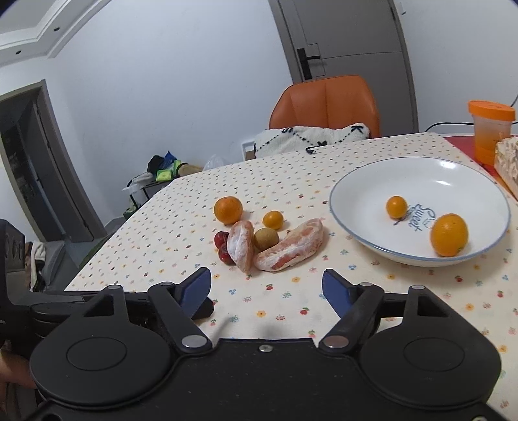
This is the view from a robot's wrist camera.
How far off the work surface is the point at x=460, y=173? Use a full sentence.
Relative to the work surface, the height of the point at x=460, y=173 is 3.3 cm.
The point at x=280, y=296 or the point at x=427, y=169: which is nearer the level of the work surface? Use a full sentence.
The one that's lower is the point at x=280, y=296.
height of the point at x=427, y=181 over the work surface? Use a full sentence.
The point at x=427, y=181 is 1.8 cm above the work surface.
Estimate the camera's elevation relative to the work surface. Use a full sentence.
The camera is 16.6 cm above the work surface.
